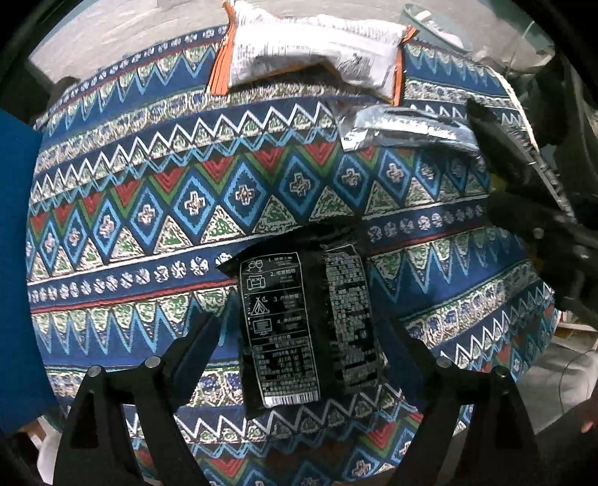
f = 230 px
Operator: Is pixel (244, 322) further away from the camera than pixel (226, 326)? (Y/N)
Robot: N
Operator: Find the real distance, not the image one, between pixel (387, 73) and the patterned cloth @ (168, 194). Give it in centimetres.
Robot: 17.9 cm
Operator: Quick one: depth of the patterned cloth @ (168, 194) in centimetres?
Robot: 13.3 cm
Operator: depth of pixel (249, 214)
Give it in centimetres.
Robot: 14.1 cm
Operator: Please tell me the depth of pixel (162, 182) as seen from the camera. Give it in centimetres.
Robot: 13.3 cm
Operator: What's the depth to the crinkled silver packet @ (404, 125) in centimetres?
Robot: 13.2 cm
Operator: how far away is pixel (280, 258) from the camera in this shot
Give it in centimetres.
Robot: 11.6 cm
